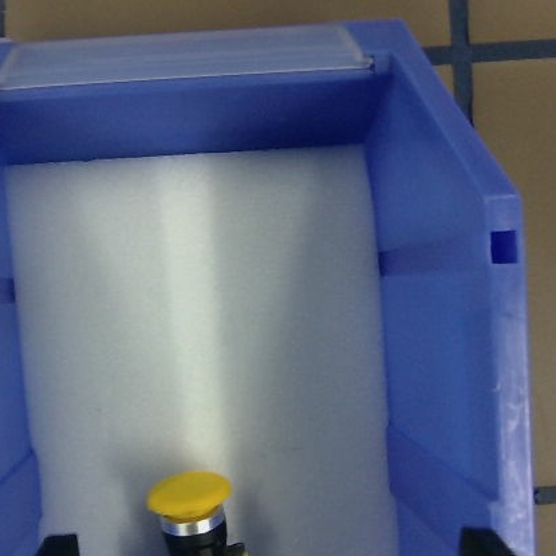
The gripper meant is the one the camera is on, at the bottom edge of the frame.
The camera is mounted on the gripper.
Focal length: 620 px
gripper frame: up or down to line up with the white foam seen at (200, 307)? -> Move the gripper up.
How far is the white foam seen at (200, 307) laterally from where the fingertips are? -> Around 0.022 m to the left.
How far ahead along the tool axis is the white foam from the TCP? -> Roughly 0.145 m ahead of the tips.
